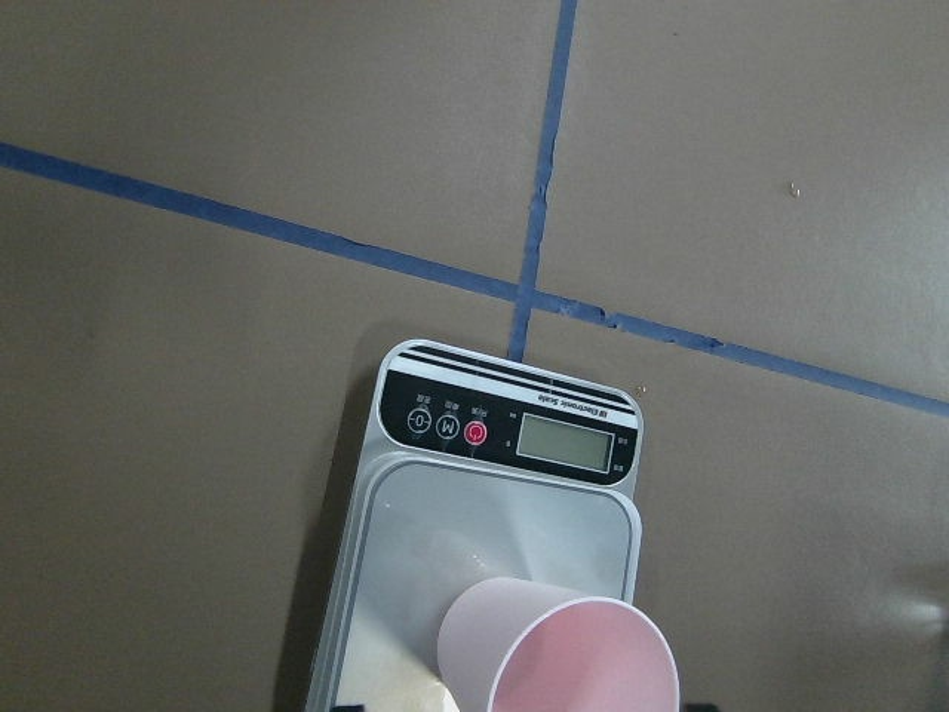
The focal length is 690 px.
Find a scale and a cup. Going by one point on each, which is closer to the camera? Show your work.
Scale: pixel (498, 463), depth ≈ 34.0 cm
Cup: pixel (544, 663), depth ≈ 30.0 cm
Depths: 30.0 < 34.0
Closer to the camera: cup
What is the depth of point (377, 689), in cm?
29.7
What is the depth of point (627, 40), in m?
0.409
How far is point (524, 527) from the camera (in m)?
0.327
